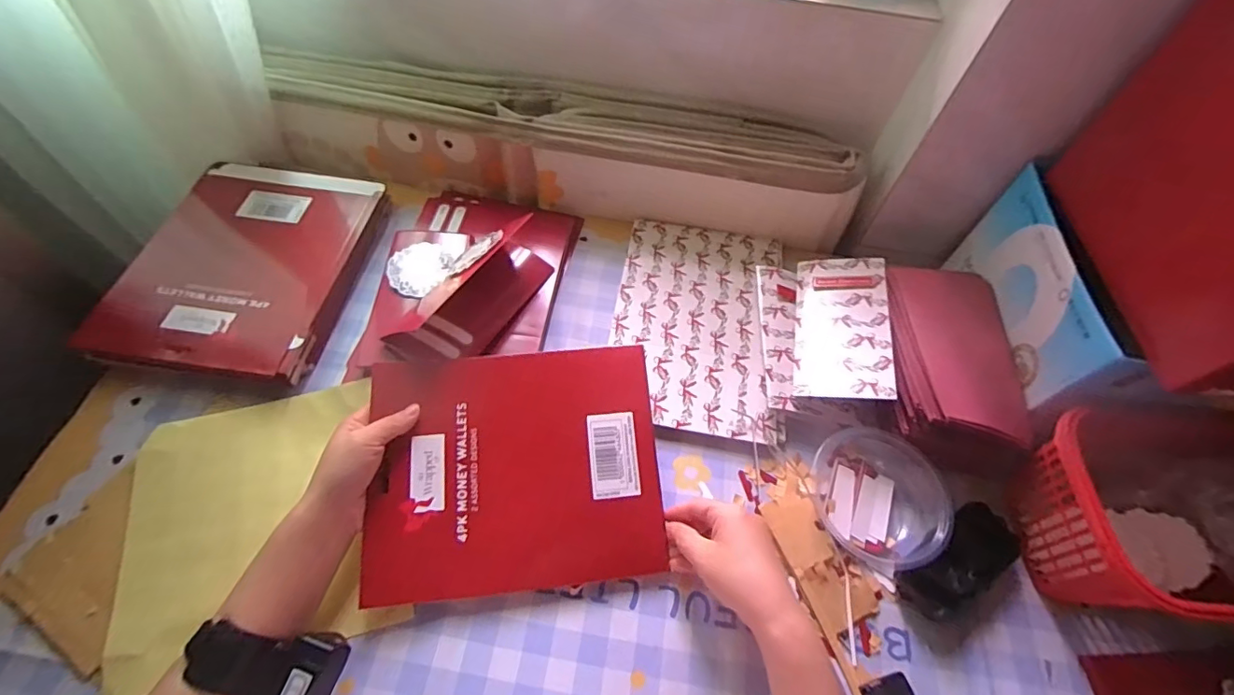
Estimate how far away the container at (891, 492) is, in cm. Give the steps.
Edges: (882, 430), (882, 574)
True size ≈ 12.6 cm
Size in the image = 574 - 430 = 144 px
Focal length ≈ 530 px
Distance from the camera = focal length · true size / size in the image = 530 · 12.6 / 144 = 46.4 cm
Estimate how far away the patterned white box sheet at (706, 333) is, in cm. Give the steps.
Edges: (695, 227), (695, 433)
True size ≈ 22.0 cm
Size in the image = 433 - 227 = 206 px
Distance from the camera = focal length · true size / size in the image = 530 · 22.0 / 206 = 56.6 cm
